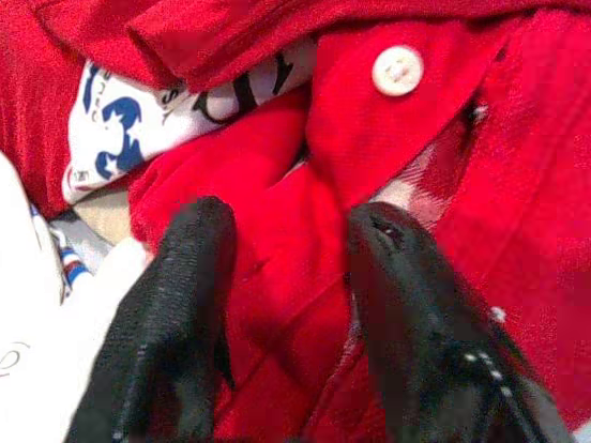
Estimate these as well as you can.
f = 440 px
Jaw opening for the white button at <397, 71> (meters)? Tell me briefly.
The width across the white button at <397, 71> works out to 0.011 meters.

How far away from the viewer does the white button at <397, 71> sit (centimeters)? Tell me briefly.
From the viewpoint of this photo, the white button at <397, 71> is 9.7 centimeters away.

